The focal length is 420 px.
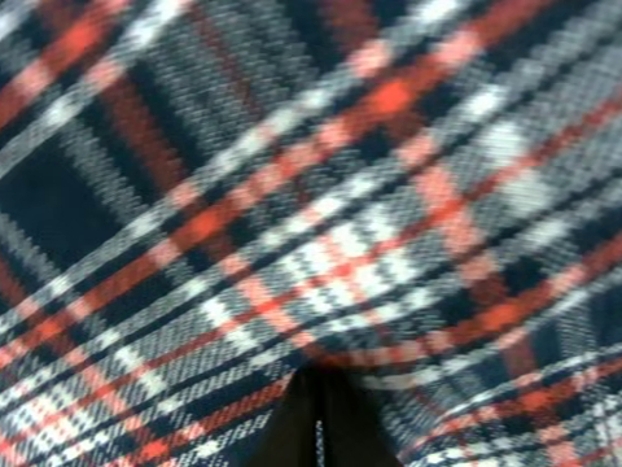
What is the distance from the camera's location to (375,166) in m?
0.08

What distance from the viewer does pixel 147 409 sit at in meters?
0.10

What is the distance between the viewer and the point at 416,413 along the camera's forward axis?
0.09 meters

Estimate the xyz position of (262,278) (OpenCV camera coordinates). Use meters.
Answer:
(-0.010, 0.009, 0.086)

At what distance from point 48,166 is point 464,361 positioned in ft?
0.30

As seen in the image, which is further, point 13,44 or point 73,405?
point 73,405

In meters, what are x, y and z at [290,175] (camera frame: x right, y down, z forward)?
(-0.004, -0.011, 0.080)

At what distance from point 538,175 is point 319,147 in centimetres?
4.0

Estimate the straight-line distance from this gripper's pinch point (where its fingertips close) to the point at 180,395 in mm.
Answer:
33

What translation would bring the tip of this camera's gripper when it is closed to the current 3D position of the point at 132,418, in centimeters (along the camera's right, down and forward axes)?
(-4.5, 0.8, 0.4)

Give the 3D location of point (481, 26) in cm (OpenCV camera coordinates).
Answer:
(2.8, -3.4, 6.7)

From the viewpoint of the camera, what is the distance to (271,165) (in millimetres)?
80

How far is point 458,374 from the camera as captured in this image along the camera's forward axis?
0.09 m

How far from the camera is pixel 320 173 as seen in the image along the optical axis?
0.08 m

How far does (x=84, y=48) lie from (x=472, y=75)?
0.07 metres

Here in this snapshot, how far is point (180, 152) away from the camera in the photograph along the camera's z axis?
0.08 metres

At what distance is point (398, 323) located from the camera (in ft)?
0.28

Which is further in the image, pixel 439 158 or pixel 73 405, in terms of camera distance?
pixel 73 405

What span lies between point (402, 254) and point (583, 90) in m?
0.04

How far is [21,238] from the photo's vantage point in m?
0.09

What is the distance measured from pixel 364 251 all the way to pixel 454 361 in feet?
0.10

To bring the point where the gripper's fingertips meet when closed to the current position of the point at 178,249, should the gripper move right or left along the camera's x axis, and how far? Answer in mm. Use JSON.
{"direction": "left", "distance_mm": 31}

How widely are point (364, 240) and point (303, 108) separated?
0.090 ft
